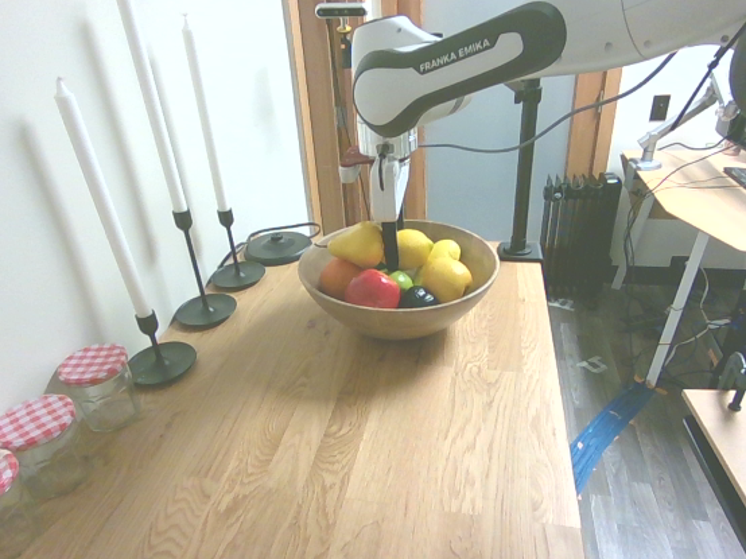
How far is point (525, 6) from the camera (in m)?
0.501
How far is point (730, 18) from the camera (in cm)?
44.8
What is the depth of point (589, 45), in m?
0.498
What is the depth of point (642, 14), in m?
0.465
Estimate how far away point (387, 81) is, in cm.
59.1
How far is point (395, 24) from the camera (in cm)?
67.8
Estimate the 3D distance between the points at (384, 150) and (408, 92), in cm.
14.8
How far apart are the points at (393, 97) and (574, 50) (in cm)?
19.0
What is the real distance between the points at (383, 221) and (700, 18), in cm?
43.9
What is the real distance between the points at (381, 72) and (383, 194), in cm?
17.4
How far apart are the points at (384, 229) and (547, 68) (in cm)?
33.7
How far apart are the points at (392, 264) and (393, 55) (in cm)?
33.0
